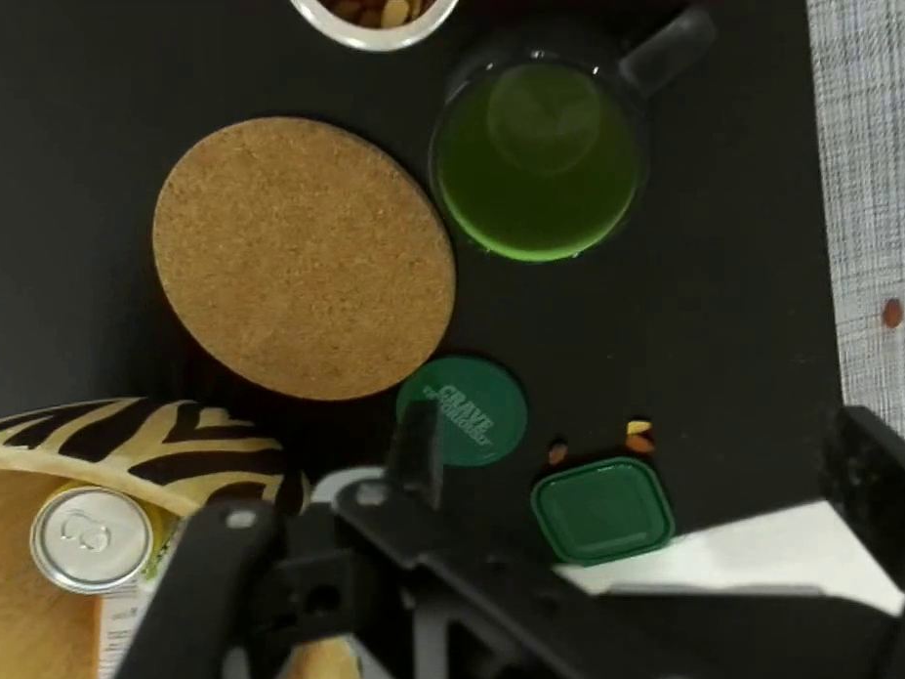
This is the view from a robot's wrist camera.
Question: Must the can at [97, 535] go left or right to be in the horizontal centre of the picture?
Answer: right

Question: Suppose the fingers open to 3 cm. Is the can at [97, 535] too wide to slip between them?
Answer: yep

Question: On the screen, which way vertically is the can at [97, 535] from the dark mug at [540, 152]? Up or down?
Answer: down

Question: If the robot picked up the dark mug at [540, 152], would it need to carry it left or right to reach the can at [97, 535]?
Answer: left

